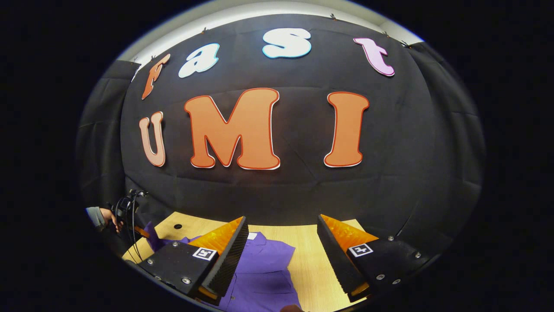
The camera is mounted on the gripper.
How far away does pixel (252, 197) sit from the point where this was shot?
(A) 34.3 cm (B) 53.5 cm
B
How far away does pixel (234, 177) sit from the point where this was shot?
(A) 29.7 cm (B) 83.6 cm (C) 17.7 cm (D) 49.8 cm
D
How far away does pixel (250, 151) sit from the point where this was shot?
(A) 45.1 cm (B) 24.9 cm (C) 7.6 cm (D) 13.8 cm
A
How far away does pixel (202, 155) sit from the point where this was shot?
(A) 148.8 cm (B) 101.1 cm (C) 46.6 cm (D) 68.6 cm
C
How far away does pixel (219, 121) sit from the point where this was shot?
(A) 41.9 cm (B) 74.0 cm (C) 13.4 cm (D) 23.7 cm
A
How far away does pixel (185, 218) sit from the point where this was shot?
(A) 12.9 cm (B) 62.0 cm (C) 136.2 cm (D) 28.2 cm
B
